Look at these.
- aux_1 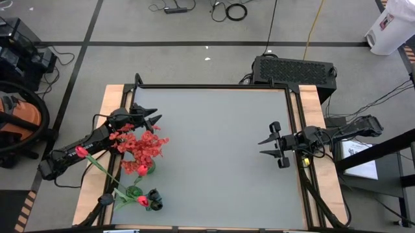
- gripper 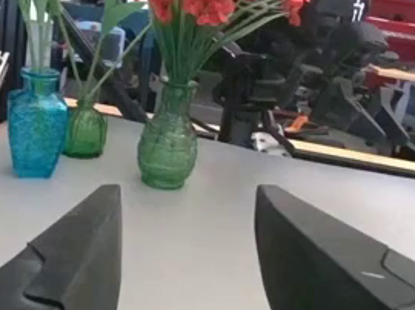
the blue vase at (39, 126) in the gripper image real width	67 mm.
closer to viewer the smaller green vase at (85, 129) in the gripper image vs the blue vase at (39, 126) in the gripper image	The blue vase.
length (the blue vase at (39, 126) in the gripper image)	127 mm.
